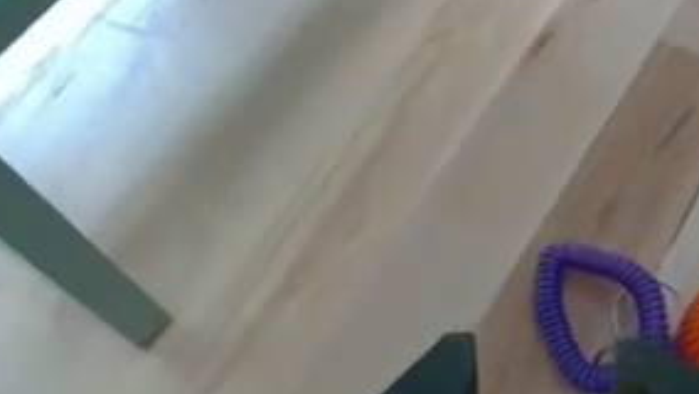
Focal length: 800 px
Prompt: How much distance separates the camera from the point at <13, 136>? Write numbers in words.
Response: Thirty-six centimetres.

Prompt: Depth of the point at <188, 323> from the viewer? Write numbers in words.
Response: Twenty-nine centimetres.

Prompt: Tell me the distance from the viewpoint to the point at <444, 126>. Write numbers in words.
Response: Thirty-one centimetres.

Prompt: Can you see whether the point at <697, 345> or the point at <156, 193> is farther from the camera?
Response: The point at <156, 193>.

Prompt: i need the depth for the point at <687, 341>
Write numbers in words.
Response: Twenty-three centimetres.

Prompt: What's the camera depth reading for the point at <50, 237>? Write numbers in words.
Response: Twenty-three centimetres.

